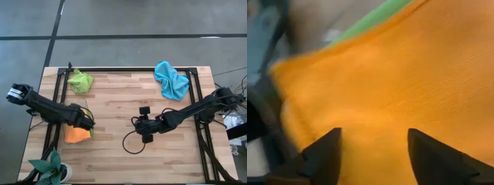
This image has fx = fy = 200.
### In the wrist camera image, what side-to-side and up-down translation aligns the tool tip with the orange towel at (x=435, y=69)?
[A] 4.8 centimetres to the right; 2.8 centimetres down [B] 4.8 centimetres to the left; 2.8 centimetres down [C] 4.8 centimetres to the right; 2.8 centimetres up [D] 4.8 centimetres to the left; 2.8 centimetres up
C

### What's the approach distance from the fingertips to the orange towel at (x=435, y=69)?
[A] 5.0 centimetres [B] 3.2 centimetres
A

